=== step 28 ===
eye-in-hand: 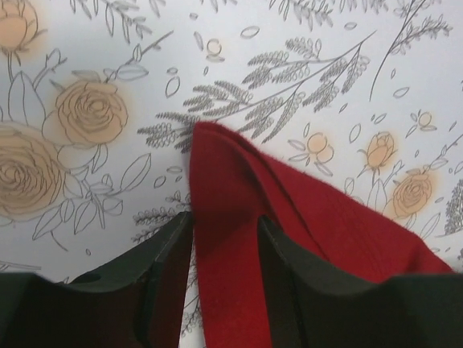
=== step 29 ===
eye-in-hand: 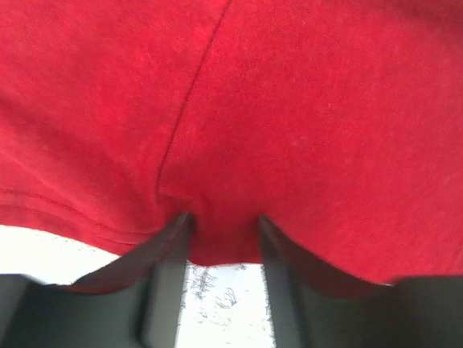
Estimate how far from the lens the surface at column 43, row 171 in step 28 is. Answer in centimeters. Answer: about 12.9 cm
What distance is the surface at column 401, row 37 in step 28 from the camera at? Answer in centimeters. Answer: about 15.1 cm
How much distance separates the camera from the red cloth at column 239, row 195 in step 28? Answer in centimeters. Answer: about 15.1 cm
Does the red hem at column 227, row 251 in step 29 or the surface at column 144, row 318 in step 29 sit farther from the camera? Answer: the red hem at column 227, row 251 in step 29
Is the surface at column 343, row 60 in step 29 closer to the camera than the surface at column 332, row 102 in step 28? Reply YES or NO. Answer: YES
